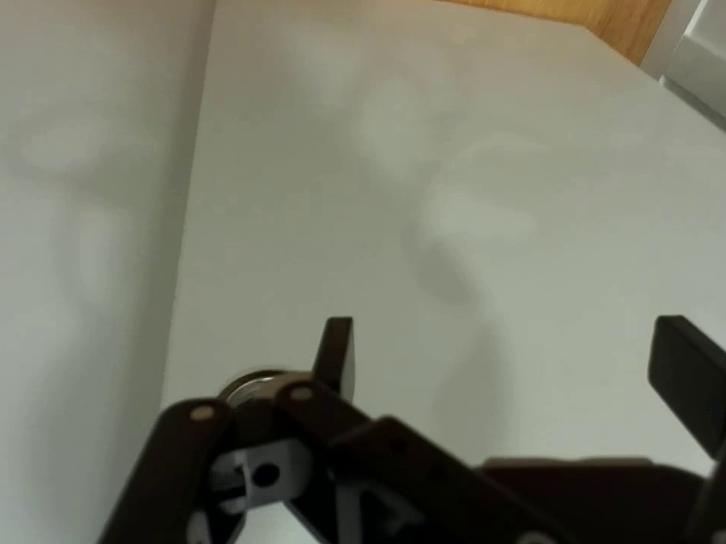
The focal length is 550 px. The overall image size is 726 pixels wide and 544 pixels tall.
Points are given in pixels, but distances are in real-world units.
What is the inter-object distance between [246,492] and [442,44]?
0.869m

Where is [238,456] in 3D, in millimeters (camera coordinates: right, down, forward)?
(-24, 36, 111)

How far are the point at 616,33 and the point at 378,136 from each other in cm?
84.6

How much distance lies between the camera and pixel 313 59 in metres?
0.715

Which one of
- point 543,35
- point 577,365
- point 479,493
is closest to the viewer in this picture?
point 479,493

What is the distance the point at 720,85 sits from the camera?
1012 millimetres

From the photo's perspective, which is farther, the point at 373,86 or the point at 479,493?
the point at 373,86

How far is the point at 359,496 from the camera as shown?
9.5 cm

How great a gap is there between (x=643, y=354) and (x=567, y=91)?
0.536m

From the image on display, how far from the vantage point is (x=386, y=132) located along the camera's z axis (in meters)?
0.597

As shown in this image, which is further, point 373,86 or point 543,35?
point 543,35

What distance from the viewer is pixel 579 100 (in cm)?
78.8

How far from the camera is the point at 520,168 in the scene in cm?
59.0

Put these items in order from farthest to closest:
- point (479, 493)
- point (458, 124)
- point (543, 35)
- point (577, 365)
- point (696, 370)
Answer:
1. point (543, 35)
2. point (458, 124)
3. point (577, 365)
4. point (696, 370)
5. point (479, 493)

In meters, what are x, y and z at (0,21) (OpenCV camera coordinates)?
(-0.411, -0.285, 0.661)

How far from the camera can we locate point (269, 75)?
653 millimetres

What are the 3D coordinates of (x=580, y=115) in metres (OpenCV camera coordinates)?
(0.299, -0.216, 0.746)

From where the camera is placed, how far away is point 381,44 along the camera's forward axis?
807 millimetres

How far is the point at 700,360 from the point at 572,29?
3.842 ft

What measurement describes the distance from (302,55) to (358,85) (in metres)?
0.094

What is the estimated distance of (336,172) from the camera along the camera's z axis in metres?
0.515

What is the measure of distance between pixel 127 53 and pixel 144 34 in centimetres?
6.9

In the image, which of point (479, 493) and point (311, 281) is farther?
point (311, 281)
